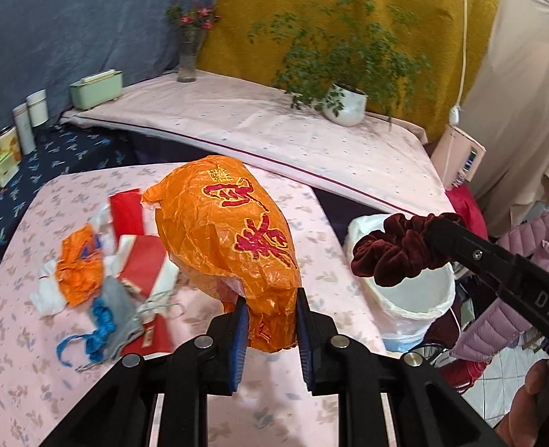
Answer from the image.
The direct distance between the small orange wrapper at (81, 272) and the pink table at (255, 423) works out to 284 mm.
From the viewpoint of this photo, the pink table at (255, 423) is 201 mm away.
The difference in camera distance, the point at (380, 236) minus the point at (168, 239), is 58 mm.
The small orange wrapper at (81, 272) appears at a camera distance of 240 mm.
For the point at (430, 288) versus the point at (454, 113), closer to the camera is the point at (430, 288).
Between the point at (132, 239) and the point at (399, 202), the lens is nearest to the point at (132, 239).
